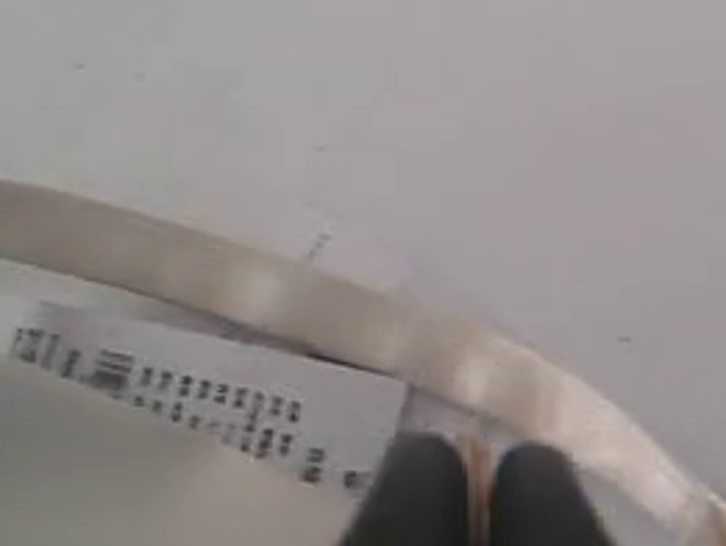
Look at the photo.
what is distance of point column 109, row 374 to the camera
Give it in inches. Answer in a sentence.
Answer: Relative to the camera, point column 109, row 374 sits at a depth of 12.3 in.
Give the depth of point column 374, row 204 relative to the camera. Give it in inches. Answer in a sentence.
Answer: Point column 374, row 204 sits 13.1 in from the camera.
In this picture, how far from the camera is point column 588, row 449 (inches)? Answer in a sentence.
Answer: As far as I can tell, point column 588, row 449 is 12.2 in from the camera.
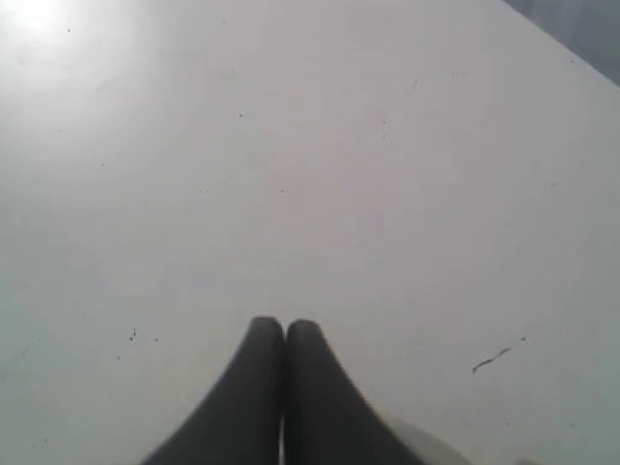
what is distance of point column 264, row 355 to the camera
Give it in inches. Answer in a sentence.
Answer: Relative to the camera, point column 264, row 355 sits at a depth of 3.9 in.
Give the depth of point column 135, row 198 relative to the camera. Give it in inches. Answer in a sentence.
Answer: Point column 135, row 198 sits 17.7 in from the camera.
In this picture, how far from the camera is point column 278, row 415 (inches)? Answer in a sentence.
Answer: As far as I can tell, point column 278, row 415 is 3.5 in from the camera.
